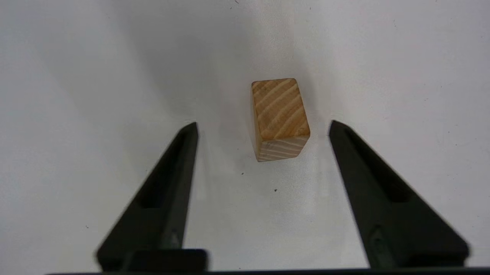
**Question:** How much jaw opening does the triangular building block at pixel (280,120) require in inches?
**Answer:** 1.1

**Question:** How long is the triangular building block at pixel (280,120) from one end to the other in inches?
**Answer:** 1.9

